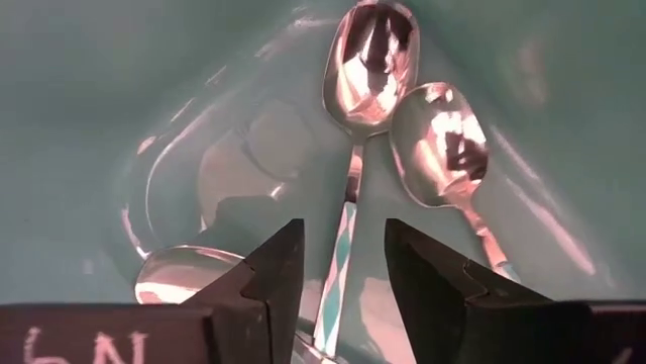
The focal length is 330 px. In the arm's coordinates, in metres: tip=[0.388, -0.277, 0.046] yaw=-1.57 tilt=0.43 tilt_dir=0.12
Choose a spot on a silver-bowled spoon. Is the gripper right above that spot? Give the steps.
Silver-bowled spoon: at (365, 62)
Going straight down, the gripper lands at: (350, 228)
Error right in the picture ≈ 0.006 m
Error up in the picture ≈ 0.064 m
Picture right, in the arm's axes = (cos(yaw), sin(yaw)) = (cos(-1.57), sin(-1.57)) = (0.001, -1.000)
Picture up, in the arm's axes = (-sin(yaw), cos(yaw)) = (1.000, 0.001)
Move = error right * picture right + error up * picture up = 0.006 * (0.001, -1.000) + 0.064 * (1.000, 0.001) = (0.064, -0.006) m
Target = tip + move = (0.388, -0.277) + (0.064, -0.006) = (0.452, -0.283) m
Distance to move = sqrt(0.064^2 + (-0.006)^2) = 0.064 m
Lined up (within 0.02 m)? 0.064 >= 0.02, so no
